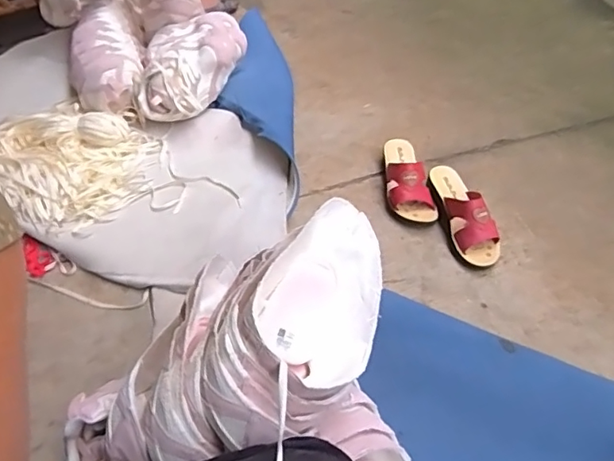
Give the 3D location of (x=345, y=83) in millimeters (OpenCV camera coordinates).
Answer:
(97, -367, 1317)

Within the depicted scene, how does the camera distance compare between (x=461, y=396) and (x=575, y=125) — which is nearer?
(x=461, y=396)

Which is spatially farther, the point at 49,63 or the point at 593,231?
the point at 49,63

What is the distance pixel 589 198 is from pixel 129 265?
913 millimetres

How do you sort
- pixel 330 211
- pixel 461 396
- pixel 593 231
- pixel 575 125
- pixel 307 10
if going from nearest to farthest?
1. pixel 330 211
2. pixel 461 396
3. pixel 593 231
4. pixel 575 125
5. pixel 307 10

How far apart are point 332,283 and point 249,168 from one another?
511 mm

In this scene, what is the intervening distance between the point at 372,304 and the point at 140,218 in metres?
0.560

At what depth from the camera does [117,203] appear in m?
1.019

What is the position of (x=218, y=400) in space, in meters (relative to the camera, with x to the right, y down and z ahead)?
(-0.086, 0.165, 0.510)

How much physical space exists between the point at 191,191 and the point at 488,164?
0.630 meters

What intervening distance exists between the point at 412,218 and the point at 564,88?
614mm

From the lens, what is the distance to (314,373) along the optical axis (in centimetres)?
58.3

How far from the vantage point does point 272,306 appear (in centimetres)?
58.3

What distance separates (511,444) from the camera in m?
0.695

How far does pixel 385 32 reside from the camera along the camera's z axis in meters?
1.476

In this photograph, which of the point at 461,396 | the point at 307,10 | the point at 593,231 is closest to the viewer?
the point at 461,396

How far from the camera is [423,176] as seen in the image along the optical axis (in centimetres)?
103.9

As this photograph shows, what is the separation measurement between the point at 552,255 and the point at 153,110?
852mm

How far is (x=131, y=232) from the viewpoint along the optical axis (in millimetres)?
977

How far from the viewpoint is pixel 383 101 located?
126.7 centimetres

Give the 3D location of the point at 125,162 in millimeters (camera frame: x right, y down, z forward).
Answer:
(-380, -142, 1094)

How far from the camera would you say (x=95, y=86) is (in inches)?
42.32

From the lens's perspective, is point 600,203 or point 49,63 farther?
point 49,63
